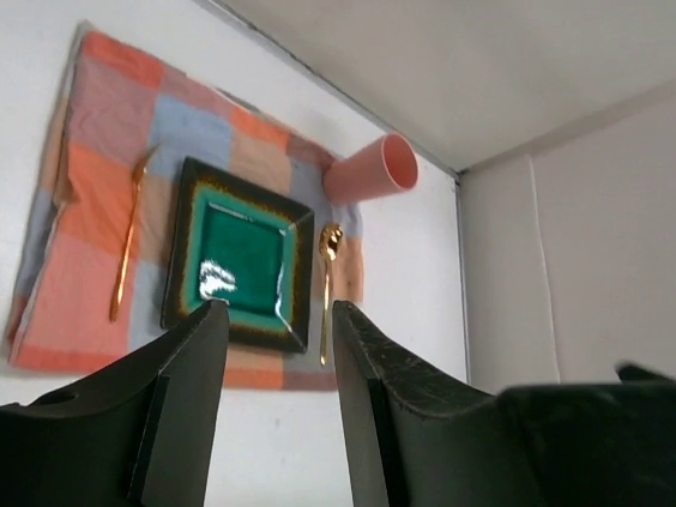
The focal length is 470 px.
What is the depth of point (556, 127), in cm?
92.7
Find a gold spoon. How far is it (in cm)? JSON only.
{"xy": [331, 235], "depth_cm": 69.6}
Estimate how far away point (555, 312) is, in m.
0.870
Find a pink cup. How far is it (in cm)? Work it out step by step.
Pixel: (384, 169)
Opposite edges: (328, 196), (414, 153)
Span in the image = √((414 − 328)² + (196 − 153)²) = 96 px
Actual span ≈ 14.0 cm
Distance from the camera = focal length × actual span / span in the image = 470 × 14.0 / 96 = 68.5 cm
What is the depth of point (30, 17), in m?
0.472
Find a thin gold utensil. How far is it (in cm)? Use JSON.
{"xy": [139, 171], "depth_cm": 50.9}
